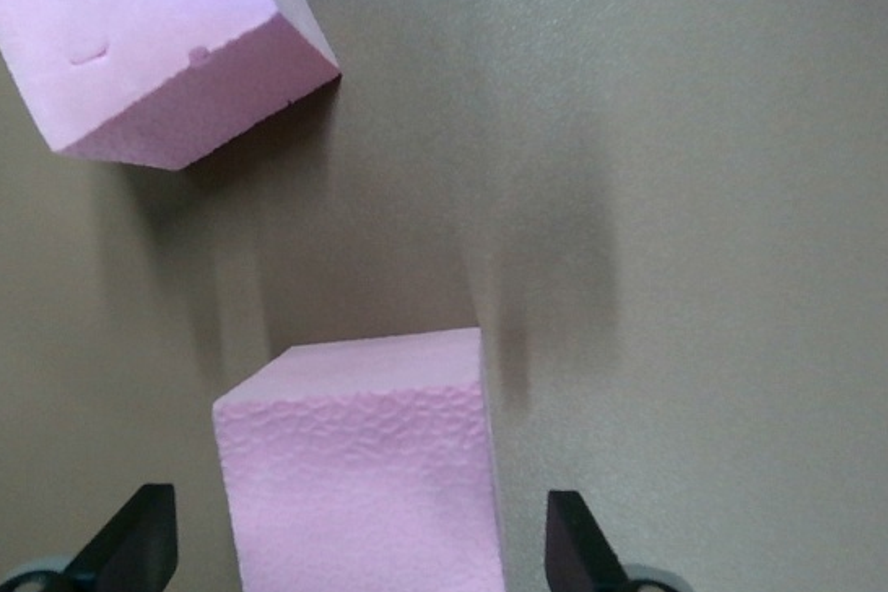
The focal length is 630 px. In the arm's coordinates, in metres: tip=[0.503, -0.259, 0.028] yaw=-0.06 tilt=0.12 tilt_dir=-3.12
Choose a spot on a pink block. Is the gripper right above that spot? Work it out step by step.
Pink block: at (363, 506)
Where the gripper would land: (362, 523)
Gap right in the picture ≈ 0.006 m
Gap up in the picture ≈ 0.017 m
Picture right, in the arm's axes = (cos(yaw), sin(yaw)) = (cos(-0.06), sin(-0.06)) = (0.998, -0.060)
Picture up, in the arm's axes = (-sin(yaw), cos(yaw)) = (0.060, 0.998)
Move = gap right × picture right + gap up × picture up = 0.006 × (0.998, -0.060) + 0.017 × (0.060, 0.998) = (0.007, 0.017) m
Goal = tip + move = (0.503, -0.259) + (0.007, 0.017) = (0.510, -0.242) m
Distance to move = √(0.007² + 0.017²) = 0.018 m
Lined up (within 0.02 m)? 0.018 < 0.02, so yes
